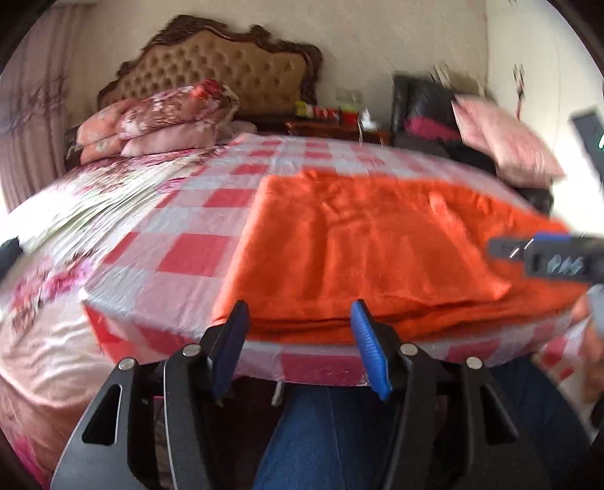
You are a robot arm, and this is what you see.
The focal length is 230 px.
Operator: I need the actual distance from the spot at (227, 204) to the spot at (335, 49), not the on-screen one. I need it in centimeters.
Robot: about 157.3 cm
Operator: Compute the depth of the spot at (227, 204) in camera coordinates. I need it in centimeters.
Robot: about 26.6 cm
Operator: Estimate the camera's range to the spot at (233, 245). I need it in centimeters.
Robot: about 20.4 cm
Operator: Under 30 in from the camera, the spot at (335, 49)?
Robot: no
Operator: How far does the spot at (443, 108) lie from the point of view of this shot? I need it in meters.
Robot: about 0.956 m
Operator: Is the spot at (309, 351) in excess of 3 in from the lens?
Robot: yes
